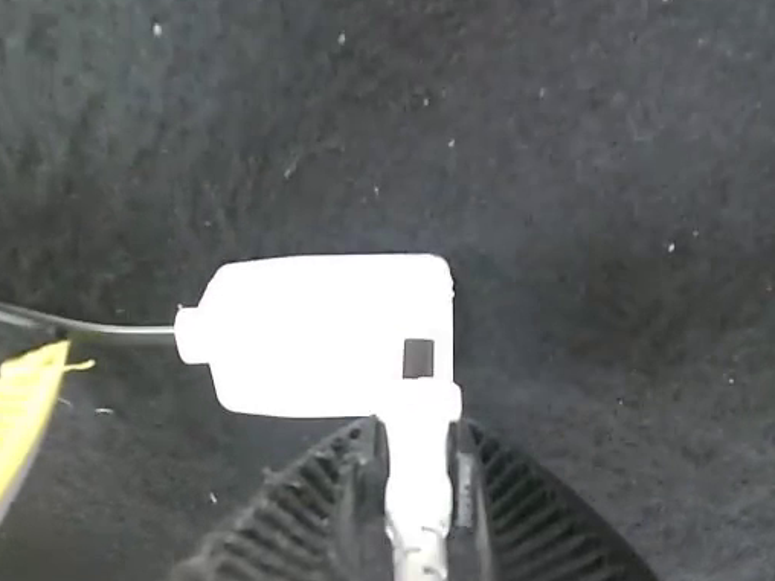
At its longest, the white rounded plastic socket block at column 302, row 336 measures roughly 56 millimeters.
From the image, the width of the white rounded plastic socket block at column 302, row 336 is estimated at 34 millimeters.
